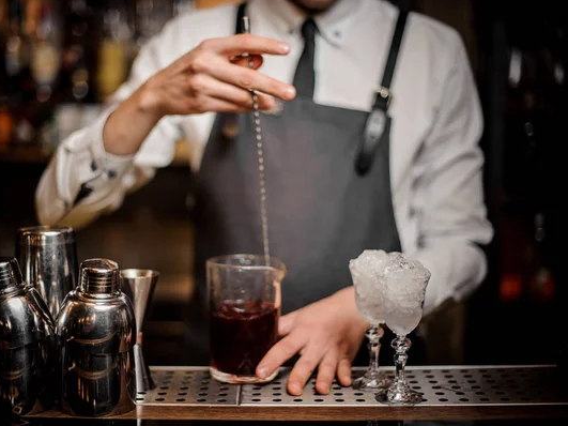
Q: How far off is the jigger at (140, 304) from the perforated metal drip tray at (418, 379)? Round it. Spell it out.
A: one foot
